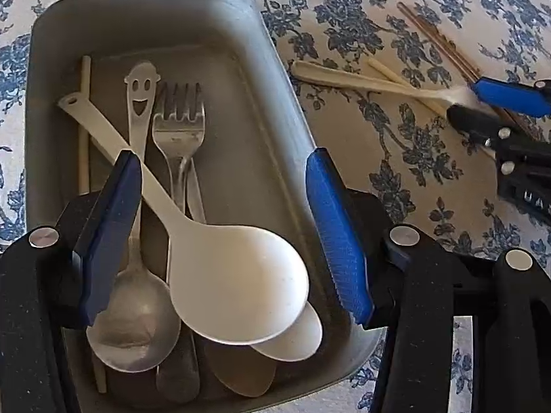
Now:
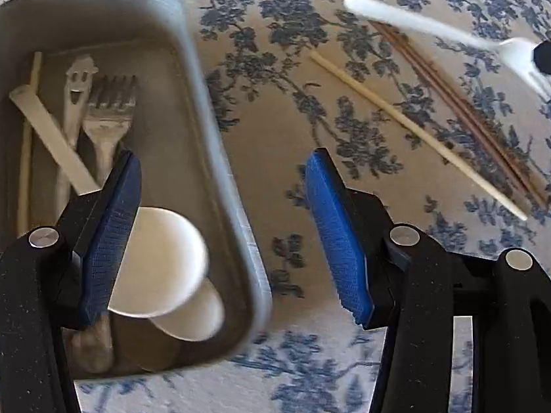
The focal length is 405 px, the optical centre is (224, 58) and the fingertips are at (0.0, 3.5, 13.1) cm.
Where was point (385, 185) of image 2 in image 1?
[447, 190]
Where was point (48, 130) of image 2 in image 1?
[113, 144]
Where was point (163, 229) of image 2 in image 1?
[255, 249]
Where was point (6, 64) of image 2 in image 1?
[54, 69]
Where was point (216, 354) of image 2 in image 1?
[312, 373]
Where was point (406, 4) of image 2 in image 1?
[449, 11]
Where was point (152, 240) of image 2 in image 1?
[244, 260]
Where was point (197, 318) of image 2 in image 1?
[297, 342]
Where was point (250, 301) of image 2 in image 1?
[340, 319]
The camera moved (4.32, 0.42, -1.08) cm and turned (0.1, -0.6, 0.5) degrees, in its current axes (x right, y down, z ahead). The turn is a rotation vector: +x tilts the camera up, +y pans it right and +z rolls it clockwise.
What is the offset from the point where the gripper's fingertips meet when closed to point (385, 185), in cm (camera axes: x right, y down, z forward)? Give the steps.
In image 1: (447, 190)
Lens distortion: too large to triangulate
Depth by eye ≈ 21.5 cm
Right of the camera ≈ 9.4 cm
Down from the camera ≈ 7.4 cm
Offset = (right, down, depth) - fingertips = (9.4, 7.4, 21.5) - (0.0, 3.5, 13.1) = (9.4, 3.9, 8.4) cm
If I closed now, would that point be between the fingertips? no
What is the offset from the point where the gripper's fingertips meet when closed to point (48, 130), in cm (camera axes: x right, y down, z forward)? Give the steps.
In image 1: (113, 144)
Lens distortion: too large to triangulate
Depth by eye ≈ 19.6 cm
Right of the camera ≈ -9.2 cm
Down from the camera ≈ 3.8 cm
Offset = (right, down, depth) - fingertips = (-9.2, 3.8, 19.6) - (0.0, 3.5, 13.1) = (-9.2, 0.3, 6.5) cm
If I closed now, would that point be between the fingertips? no
